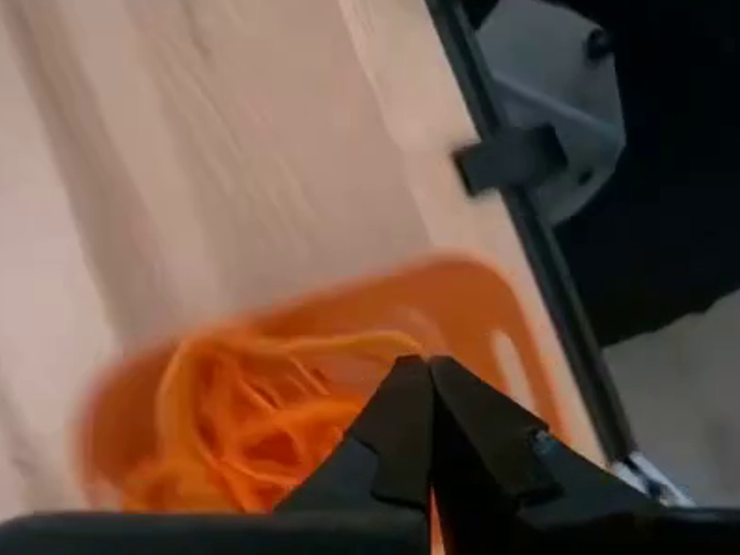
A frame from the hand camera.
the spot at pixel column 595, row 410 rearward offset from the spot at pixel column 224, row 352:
2.9 inches
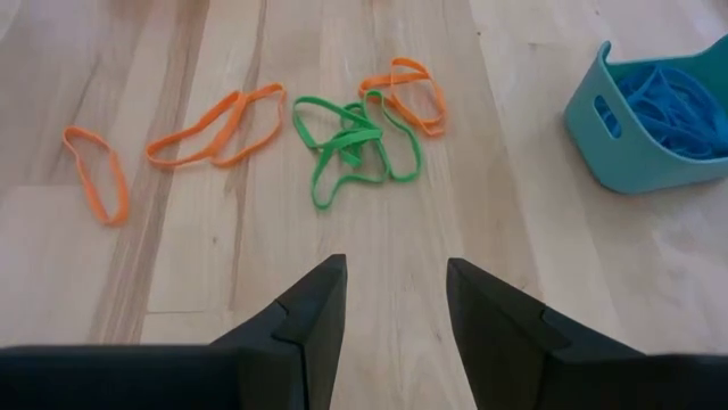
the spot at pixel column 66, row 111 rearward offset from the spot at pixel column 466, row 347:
6.3 inches
